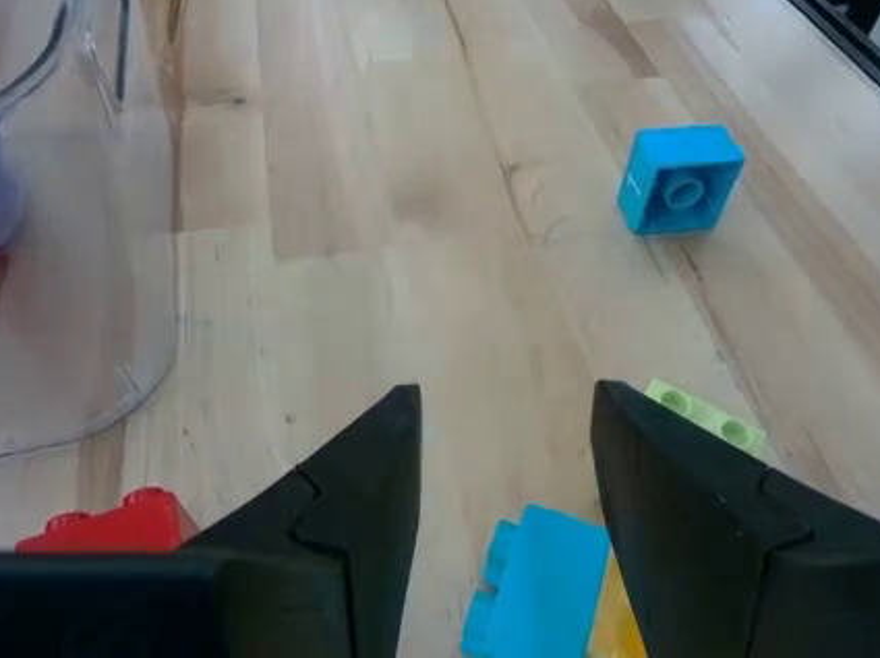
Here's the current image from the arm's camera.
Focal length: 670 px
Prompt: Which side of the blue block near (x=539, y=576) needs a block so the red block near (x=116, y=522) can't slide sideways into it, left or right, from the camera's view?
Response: left

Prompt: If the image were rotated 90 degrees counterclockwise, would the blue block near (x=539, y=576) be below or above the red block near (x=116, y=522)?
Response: above

